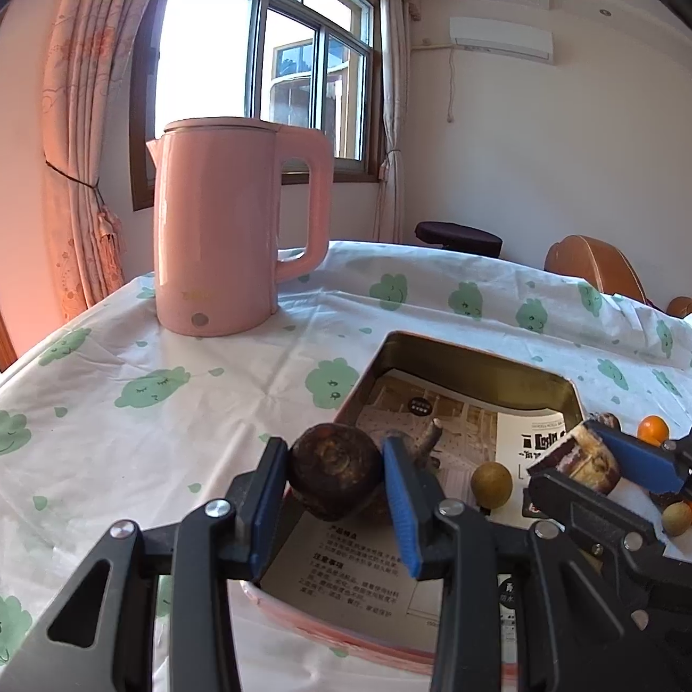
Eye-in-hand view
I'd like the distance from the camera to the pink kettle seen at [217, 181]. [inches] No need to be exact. That's 10 inches.
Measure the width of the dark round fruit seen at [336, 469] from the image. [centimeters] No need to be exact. I'd say 3 centimeters.
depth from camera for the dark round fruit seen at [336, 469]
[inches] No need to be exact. About 4 inches from the camera.
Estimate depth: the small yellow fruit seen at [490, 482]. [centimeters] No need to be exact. Around 15 centimeters.
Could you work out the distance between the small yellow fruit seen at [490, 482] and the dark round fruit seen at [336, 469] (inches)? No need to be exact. That's roughly 4 inches.
